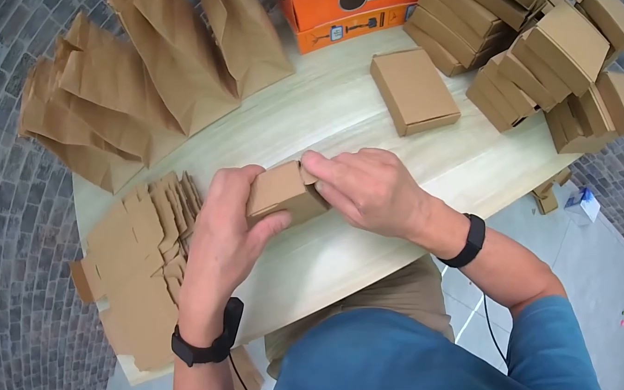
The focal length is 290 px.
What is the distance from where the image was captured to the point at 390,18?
0.472 m

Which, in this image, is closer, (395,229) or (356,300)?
(395,229)

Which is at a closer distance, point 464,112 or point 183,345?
point 183,345

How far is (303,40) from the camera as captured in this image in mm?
472

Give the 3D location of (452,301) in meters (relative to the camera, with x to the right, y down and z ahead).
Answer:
(0.634, 0.475, 1.112)

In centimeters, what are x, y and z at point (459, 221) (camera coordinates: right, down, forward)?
(16.5, 2.7, 28.8)

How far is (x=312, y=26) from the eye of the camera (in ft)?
1.461

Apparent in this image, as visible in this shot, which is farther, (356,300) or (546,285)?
(356,300)

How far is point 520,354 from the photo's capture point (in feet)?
0.676

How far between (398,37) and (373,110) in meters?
0.189

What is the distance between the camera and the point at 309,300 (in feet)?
1.305

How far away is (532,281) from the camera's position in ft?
0.802

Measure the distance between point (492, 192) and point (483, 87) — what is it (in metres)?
0.178

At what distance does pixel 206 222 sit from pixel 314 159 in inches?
4.96

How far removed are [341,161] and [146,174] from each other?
407 millimetres

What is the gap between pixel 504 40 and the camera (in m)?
0.334

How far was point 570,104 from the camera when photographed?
1.065ft

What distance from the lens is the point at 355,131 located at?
457mm

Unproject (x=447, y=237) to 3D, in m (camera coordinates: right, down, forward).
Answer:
(0.147, 0.044, 0.284)

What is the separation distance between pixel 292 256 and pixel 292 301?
0.068 meters

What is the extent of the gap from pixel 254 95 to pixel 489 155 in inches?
16.83
